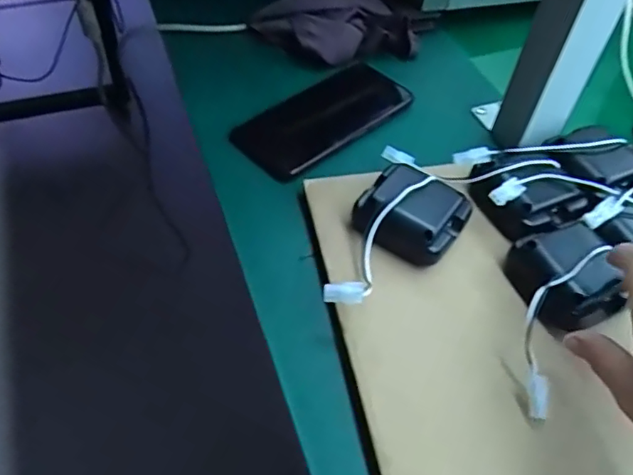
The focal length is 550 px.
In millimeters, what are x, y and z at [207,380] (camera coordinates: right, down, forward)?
(-250, 328, 1262)

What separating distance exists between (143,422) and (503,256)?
101.9cm

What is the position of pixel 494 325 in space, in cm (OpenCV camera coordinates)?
(11.7, 5.7, 36.1)

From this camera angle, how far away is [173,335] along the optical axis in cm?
122.8

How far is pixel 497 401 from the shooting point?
33.1cm

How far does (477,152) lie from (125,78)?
1317mm

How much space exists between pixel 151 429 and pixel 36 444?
0.23m

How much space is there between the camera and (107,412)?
1.16 meters

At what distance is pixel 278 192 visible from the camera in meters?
0.44

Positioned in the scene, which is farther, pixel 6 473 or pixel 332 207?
pixel 6 473

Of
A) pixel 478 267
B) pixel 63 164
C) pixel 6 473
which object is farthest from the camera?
pixel 63 164

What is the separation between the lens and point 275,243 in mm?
406

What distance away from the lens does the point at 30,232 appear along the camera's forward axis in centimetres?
133.9

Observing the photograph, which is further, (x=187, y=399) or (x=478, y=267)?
(x=187, y=399)

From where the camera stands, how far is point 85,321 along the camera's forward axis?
1.15 metres

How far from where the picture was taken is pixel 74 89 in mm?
1463

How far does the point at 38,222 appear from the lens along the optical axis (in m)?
1.34

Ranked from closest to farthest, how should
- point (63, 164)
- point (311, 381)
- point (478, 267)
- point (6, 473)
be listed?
1. point (311, 381)
2. point (478, 267)
3. point (6, 473)
4. point (63, 164)

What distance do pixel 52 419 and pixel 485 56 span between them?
3.367 feet

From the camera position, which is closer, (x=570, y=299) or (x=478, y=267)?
(x=570, y=299)

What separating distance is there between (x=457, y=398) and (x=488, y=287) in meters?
0.09

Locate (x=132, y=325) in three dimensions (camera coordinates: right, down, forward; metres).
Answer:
(-0.393, 0.188, 1.181)

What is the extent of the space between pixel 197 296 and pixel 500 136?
0.90 metres
